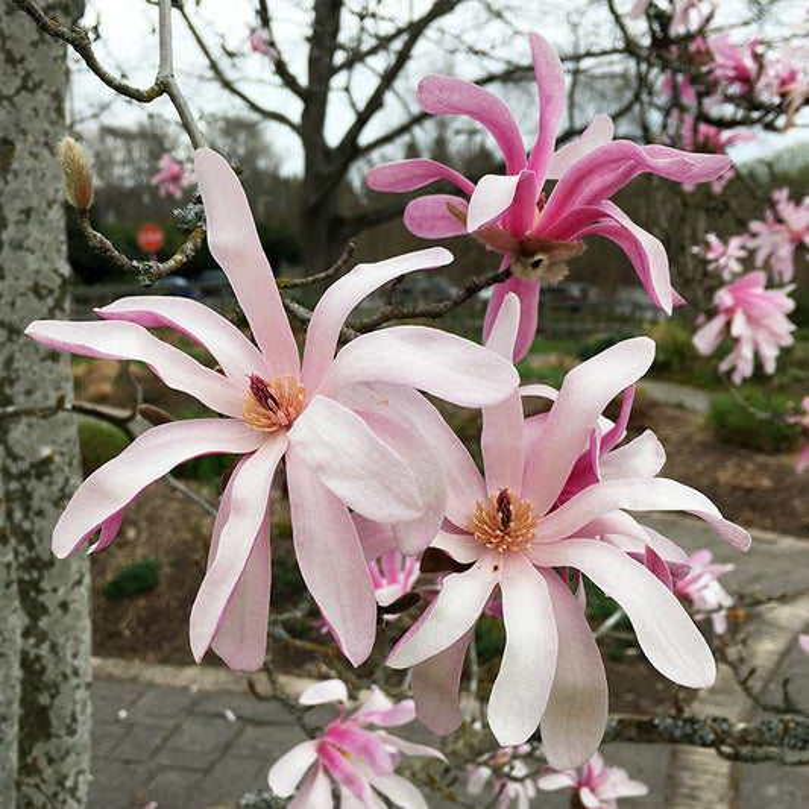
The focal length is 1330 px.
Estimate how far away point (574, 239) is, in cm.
35.6
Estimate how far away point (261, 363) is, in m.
0.307
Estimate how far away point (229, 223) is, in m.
0.300
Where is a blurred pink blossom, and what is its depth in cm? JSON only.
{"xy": [527, 201], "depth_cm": 34.6}
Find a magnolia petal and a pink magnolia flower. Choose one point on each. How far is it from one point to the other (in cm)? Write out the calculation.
Magnolia petal: pixel (246, 261), depth ≈ 30.2 cm
Pink magnolia flower: pixel (281, 427), depth ≈ 29.9 cm
Difference in the image plane ≈ 3.8 cm
Depth difference = 30.2 − 29.9 = 0.3 cm
Distance = √(difference in the image plane² + depth difference²) = √(3.8² + 0.3²) = 3.8 cm
